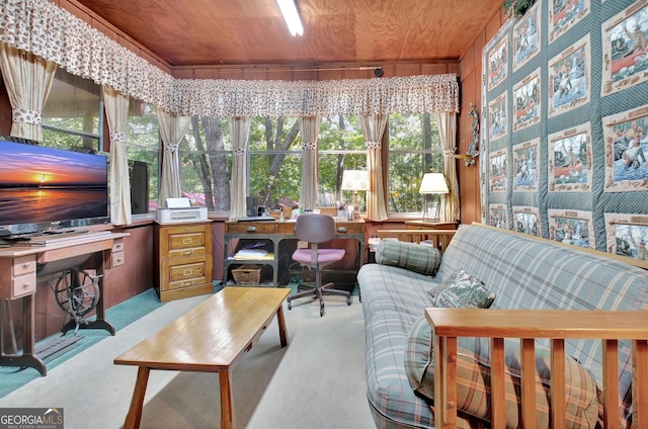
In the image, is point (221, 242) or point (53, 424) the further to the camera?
point (221, 242)

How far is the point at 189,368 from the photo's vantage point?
1.34 metres

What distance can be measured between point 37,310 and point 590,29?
3.84 m

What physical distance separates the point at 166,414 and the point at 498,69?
3.18m

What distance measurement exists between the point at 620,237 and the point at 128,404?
8.01 ft

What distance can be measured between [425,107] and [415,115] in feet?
0.79

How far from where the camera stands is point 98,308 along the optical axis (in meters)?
2.66

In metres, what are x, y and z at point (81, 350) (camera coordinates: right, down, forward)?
(-1.68, 0.94, 2.32)

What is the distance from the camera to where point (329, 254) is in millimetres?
3457

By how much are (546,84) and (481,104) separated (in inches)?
49.5

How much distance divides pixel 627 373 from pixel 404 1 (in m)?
2.91

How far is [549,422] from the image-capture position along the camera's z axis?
87cm

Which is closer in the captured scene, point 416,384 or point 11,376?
point 416,384

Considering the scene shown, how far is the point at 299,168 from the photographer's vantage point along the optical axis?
4.29m

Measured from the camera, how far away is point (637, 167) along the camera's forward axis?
1340 mm

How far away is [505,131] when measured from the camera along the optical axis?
2.52m

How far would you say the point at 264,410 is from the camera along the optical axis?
1660 mm

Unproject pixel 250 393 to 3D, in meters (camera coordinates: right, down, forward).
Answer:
(-0.40, 0.96, 1.81)

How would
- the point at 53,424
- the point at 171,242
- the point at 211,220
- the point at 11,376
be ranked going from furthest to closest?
the point at 211,220
the point at 171,242
the point at 11,376
the point at 53,424

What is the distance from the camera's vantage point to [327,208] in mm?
4000

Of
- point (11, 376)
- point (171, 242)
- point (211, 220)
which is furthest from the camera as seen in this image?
point (211, 220)

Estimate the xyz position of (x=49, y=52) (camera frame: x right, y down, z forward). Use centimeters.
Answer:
(-202, -119, 246)

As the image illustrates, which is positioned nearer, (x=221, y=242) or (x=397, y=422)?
(x=397, y=422)
